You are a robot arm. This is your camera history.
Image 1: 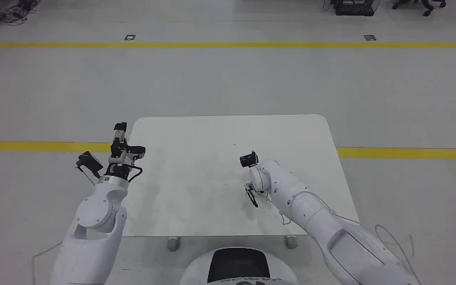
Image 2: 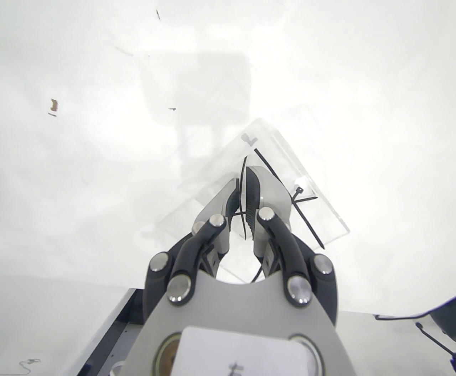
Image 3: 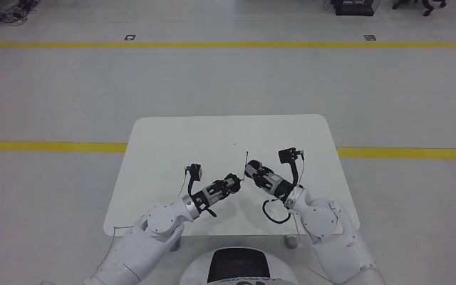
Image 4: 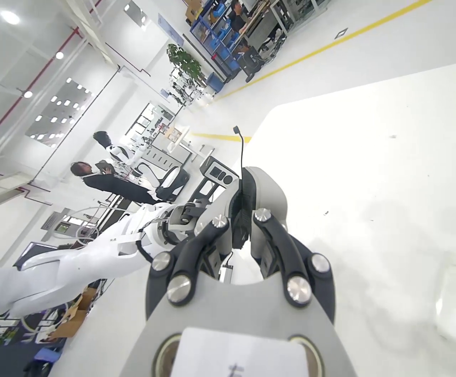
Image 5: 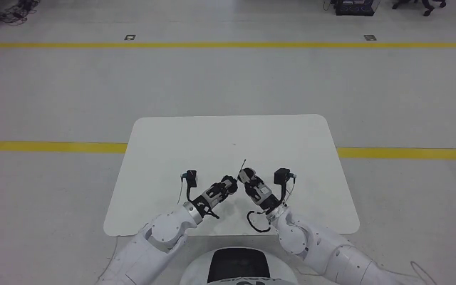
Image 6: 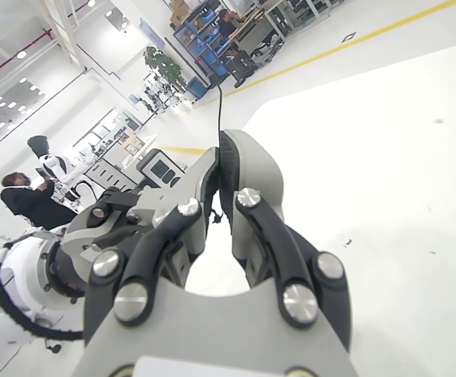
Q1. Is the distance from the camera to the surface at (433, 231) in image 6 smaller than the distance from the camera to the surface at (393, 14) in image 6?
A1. Yep

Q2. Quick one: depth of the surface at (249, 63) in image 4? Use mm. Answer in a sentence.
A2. The depth of the surface at (249, 63) in image 4 is 3458 mm.

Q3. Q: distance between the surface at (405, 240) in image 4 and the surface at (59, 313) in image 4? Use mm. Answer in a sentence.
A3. As the crow flies, the surface at (405, 240) in image 4 to the surface at (59, 313) in image 4 is 4870 mm.

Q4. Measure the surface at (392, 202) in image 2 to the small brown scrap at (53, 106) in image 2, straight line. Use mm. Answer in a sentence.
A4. Measured point to point, the surface at (392, 202) in image 2 and the small brown scrap at (53, 106) in image 2 are 288 mm apart.

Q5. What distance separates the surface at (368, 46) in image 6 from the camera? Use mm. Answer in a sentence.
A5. The camera is separated from the surface at (368, 46) in image 6 by 1779 mm.

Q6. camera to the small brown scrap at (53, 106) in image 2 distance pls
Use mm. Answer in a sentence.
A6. Looking through the camera, the small brown scrap at (53, 106) in image 2 is about 104 mm away.

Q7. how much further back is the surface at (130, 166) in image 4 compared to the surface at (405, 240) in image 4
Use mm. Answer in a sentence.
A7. Along the optical axis, the surface at (130, 166) in image 4 is offset behind the surface at (405, 240) in image 4 by 2198 mm.

